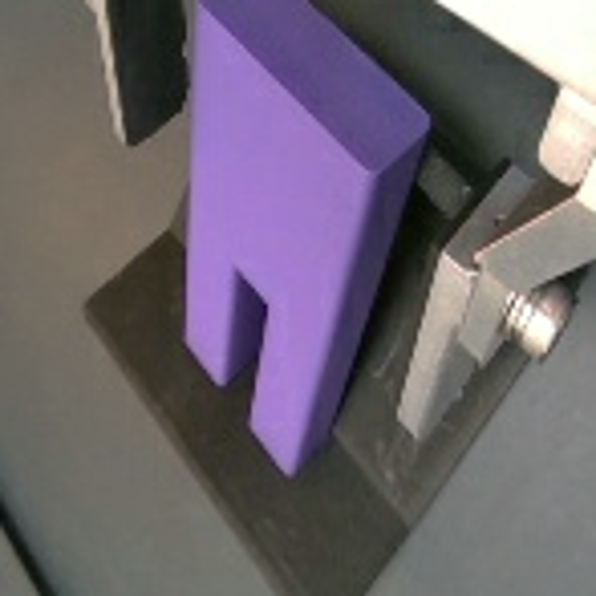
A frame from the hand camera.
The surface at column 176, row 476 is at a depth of 250mm.
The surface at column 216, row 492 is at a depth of 197mm.
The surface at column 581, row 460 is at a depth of 183mm.
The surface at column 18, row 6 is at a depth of 281mm.
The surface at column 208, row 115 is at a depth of 154mm.
